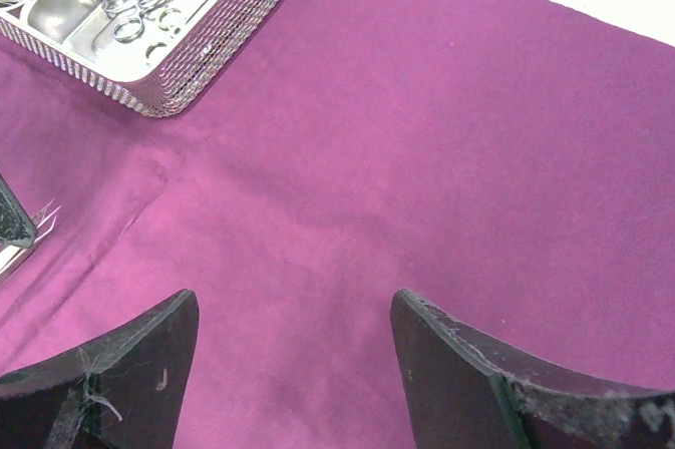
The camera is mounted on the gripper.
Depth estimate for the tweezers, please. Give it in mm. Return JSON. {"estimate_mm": 331}
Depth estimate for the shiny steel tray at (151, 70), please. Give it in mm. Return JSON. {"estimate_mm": 316}
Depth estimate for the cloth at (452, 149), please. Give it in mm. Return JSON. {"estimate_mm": 336}
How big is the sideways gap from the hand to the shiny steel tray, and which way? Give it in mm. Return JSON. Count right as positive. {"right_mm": -105}
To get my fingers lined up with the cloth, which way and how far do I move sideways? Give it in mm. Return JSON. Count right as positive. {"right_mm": 122}
